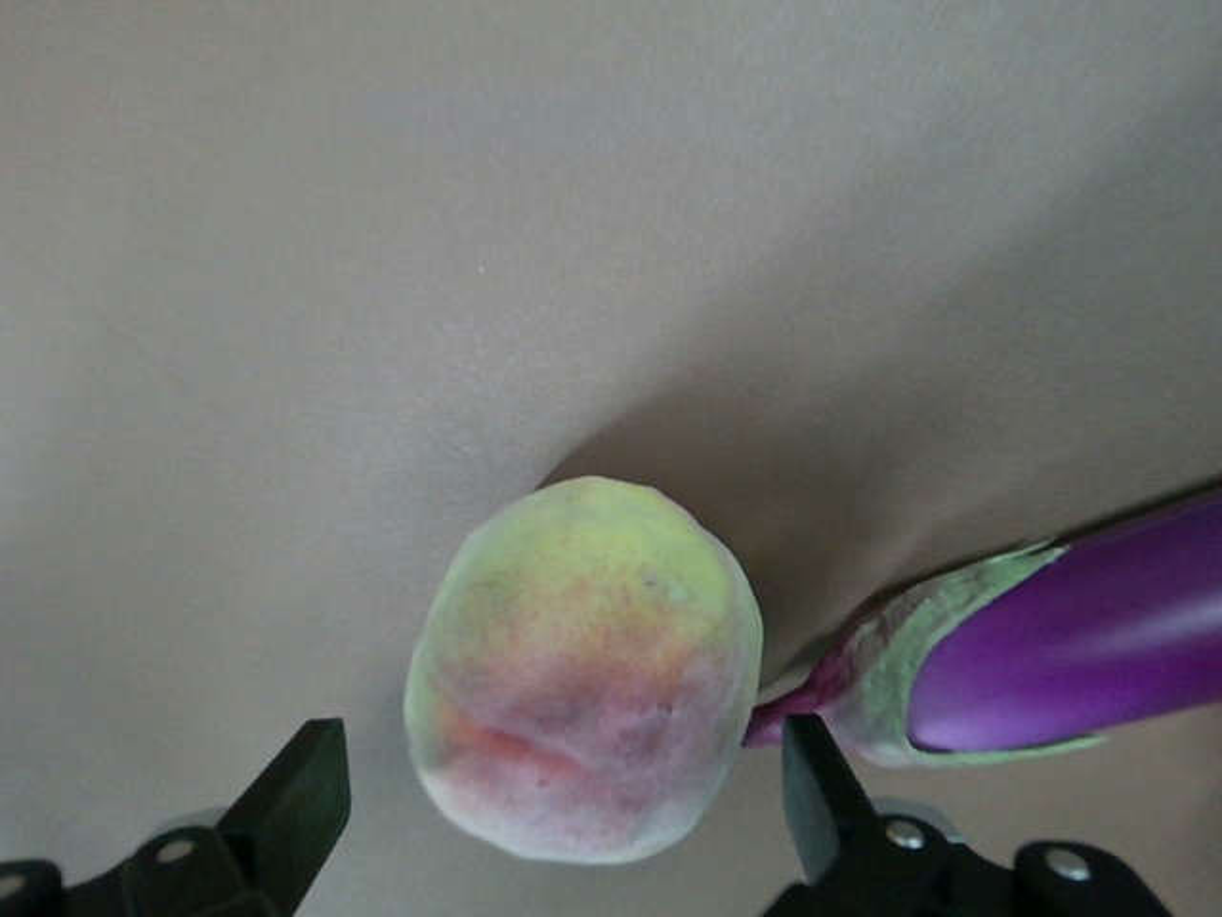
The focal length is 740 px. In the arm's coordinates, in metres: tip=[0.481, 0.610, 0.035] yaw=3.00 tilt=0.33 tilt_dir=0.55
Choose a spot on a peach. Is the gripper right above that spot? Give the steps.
Peach: at (583, 679)
Spot straight below the gripper: (567, 730)
Error right in the picture: about 0.012 m
Error up in the picture: about 0.031 m
Picture right, in the arm's axes = (cos(yaw), sin(yaw)) = (cos(3.00), sin(3.00)) = (-0.990, 0.141)
Picture up, in the arm's axes = (-sin(yaw), cos(yaw)) = (-0.141, -0.990)
Move = error right * picture right + error up * picture up = 0.012 * (-0.990, 0.141) + 0.031 * (-0.141, -0.990) = (-0.016, -0.029) m
Goal = tip + move = (0.481, 0.610) + (-0.016, -0.029) = (0.465, 0.581) m
Length of the move = sqrt((-0.016)^2 + (-0.029)^2) = 0.033 m
Lined up (within 0.02 m)? 0.033 >= 0.02, so no
